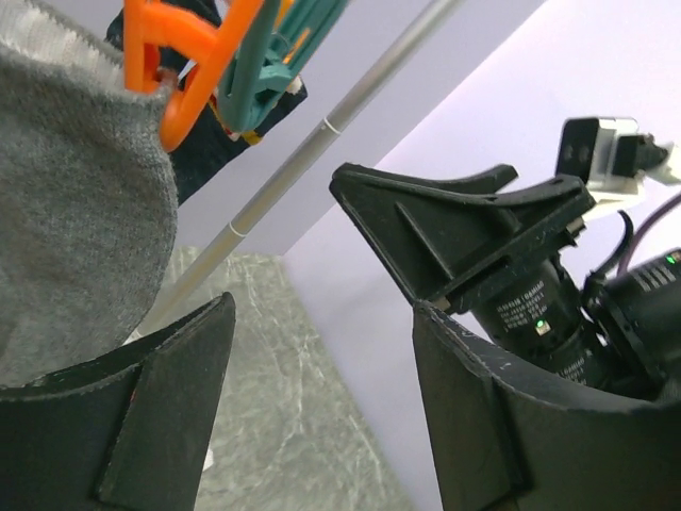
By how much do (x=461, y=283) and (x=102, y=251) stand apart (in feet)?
0.524

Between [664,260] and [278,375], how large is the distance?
60.9 centimetres

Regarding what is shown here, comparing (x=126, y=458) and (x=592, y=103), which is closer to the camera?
(x=126, y=458)

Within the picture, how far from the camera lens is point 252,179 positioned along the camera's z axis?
2.392 feet

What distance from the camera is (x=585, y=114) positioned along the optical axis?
67.9 cm

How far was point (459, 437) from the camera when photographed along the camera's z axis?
3.61 inches

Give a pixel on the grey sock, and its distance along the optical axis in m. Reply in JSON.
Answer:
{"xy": [75, 245], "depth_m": 0.111}

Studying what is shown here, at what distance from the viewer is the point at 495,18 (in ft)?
2.324

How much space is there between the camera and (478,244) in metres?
0.215

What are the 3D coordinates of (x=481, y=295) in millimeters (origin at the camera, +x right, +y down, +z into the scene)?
(75, 20, 219)

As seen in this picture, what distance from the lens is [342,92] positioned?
0.672 meters

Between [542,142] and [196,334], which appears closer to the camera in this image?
[196,334]

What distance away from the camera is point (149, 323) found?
0.521 meters

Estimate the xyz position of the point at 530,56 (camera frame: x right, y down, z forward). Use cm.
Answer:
(34.1, -35.9, 73.5)

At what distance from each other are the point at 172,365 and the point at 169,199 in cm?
3.9

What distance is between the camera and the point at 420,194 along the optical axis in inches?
8.36

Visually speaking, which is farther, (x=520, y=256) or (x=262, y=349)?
(x=262, y=349)

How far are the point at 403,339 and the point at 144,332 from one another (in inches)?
19.21

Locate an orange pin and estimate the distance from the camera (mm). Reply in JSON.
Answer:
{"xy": [204, 92], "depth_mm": 88}
